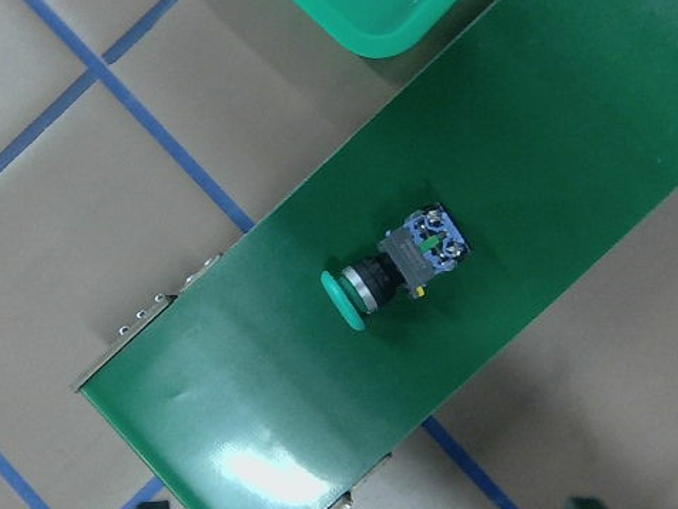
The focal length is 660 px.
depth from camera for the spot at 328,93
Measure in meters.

About 0.460 m.

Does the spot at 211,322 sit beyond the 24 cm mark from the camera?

yes

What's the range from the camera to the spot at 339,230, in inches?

It's 15.1 in away.

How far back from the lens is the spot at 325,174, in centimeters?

Approximately 38.4 cm.

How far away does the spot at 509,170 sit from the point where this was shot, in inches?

15.2 in, roughly.

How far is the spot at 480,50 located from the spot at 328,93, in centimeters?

It's about 11.5 cm.

